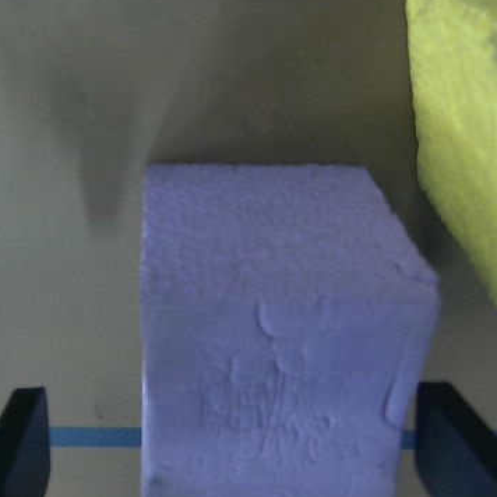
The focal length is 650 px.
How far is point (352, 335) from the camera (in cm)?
12.2
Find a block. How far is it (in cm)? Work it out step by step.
Position in the image: (289, 292)
Edges: (143, 335), (430, 335)
Size in pixels = 430 − 143 = 287 px
Physical size ≈ 5.4 cm
Depth = focal length × physical size ÷ size in pixels = 650 × 5.4 ÷ 287 = 12.2 cm
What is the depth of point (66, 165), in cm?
17.0
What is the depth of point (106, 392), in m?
0.209
